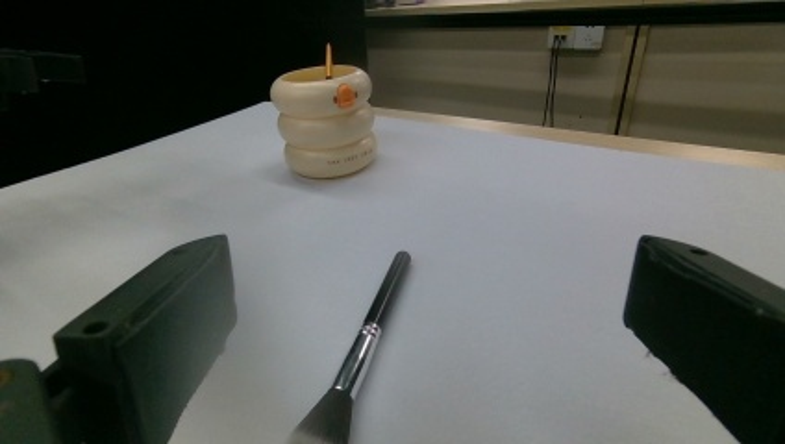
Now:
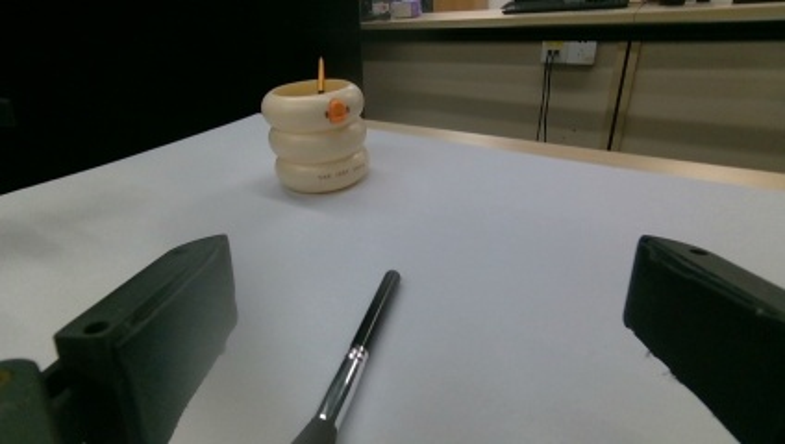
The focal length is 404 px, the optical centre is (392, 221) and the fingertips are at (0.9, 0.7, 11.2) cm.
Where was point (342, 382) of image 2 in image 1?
[356, 356]
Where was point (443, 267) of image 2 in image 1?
[451, 248]
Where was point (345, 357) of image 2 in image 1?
[358, 333]
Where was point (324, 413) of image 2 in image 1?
[340, 385]
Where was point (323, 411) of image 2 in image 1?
[338, 383]
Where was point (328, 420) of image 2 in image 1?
[344, 391]
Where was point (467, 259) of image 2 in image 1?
[475, 241]
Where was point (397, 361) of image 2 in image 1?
[407, 340]
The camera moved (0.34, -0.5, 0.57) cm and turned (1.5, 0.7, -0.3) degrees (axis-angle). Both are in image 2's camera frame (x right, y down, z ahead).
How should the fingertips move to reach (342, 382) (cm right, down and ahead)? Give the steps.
Match in image 1: (356, 356)
Lens distortion: small
Corrected for the turn = (356, 356) rotated by (-1.5, -0.7, 0.3) degrees = (350, 368)
Parallax in y = 368 - 382 = -14 px
Pixels from centre = 368 - 221 = 147 px
Depth = (focal length × move down - pixels from centre × move ahead) / parallax = (404 × (-0.5) - 147 × 0.57) / (-14) = (-202 - 83.79) / (-14) = -285.79 / (-14) = 20.4 cm
Right of the camera = (x - centre x) × depth / focal length = (342 - 392) × 20.4 / 404 = -2.5 cm
Down from the camera = (y - centre y) × depth / focal length = (382 - 221) × 20.4 / 404 = 8.1 cm
Offset = (right, down, depth) - fingertips = (-2.5, 8.1, 20.4) - (0.9, 0.7, 11.2) = (-3.4, 7.4, 9.2) cm
Between the fingers? no
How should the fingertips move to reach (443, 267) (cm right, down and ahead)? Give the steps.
Match in image 1: (451, 248)
Lens distortion: small
Corrected for the turn = (451, 248) rotated by (-1.5, -0.7, 0.3) degrees = (446, 259)
Parallax in y = 259 - 267 = -8 px, too small to triangulate
Estimated depth ≈ 29.1 cm
Right of the camera = (x - centre x) × depth / focal length = (443 - 392) × 29.1 / 404 = 3.7 cm
Down from the camera = (y - centre y) × depth / focal length = (267 - 221) × 29.1 / 404 = 3.3 cm
Offset = (right, down, depth) - fingertips = (3.7, 3.3, 29.1) - (0.9, 0.7, 11.2) = (2.8, 2.6, 17.9) cm
Between the fingers? no
